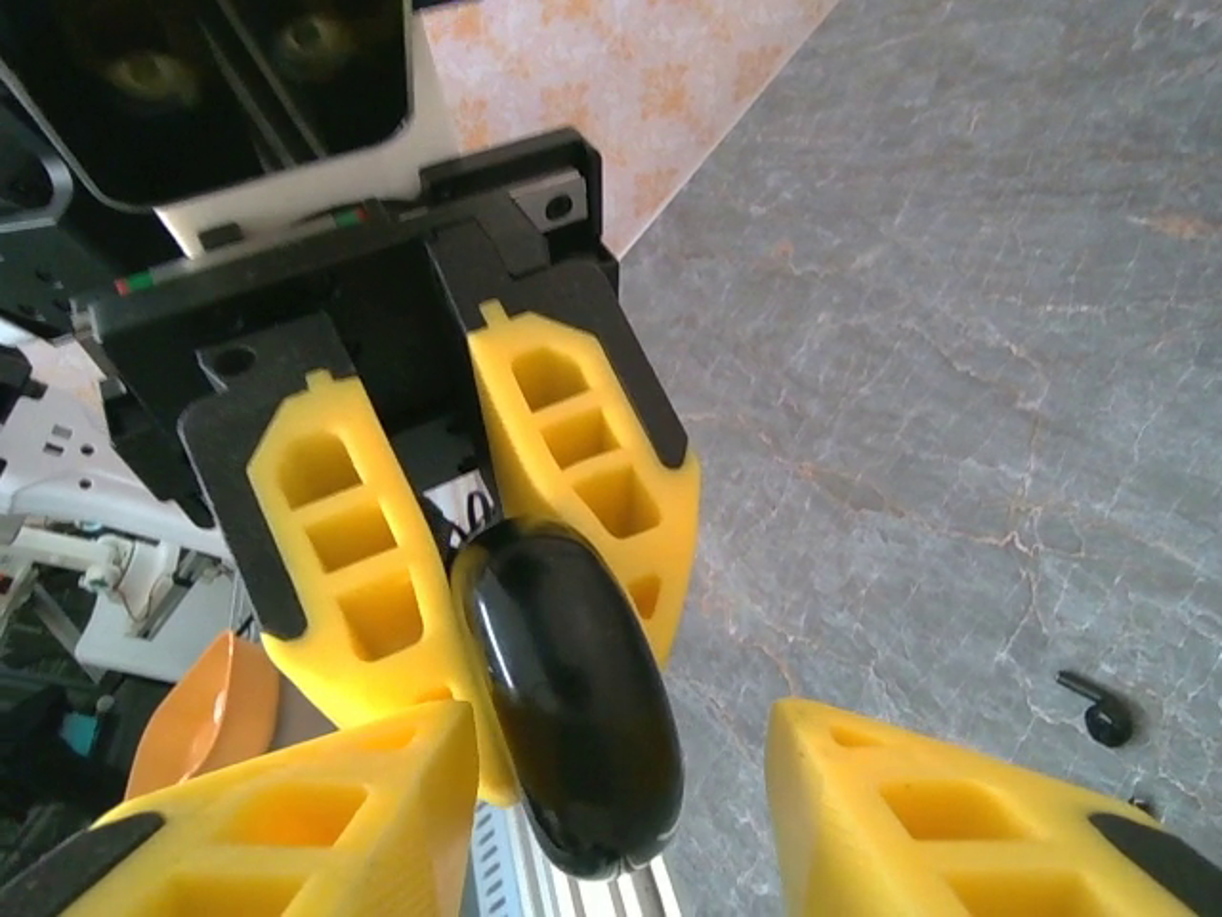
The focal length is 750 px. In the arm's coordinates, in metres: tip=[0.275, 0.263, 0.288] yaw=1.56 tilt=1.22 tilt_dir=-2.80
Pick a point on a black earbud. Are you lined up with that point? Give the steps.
Black earbud: pixel (1110, 721)
Spot straight below the gripper: (621, 733)
Gap right in the picture ≈ 0.003 m
Gap up in the picture ≈ 0.054 m
Picture right, in the arm's axes = (cos(yaw), sin(yaw)) = (cos(1.56), sin(1.56)) = (0.011, 1.000)
Picture up, in the arm's axes = (-sin(yaw), cos(yaw)) = (-1.000, 0.011)
Move = gap right × picture right + gap up × picture up = 0.003 × (0.011, 1.000) + 0.054 × (-1.000, 0.011) = (-0.054, 0.004) m
New position = tip + move = (0.275, 0.263) + (-0.054, 0.004) = (0.221, 0.267) m
Distance to move = √((-0.054)² + 0.004²) = 0.054 m
Lined up (within 0.02 m)? 0.054 ≥ 0.02, so no
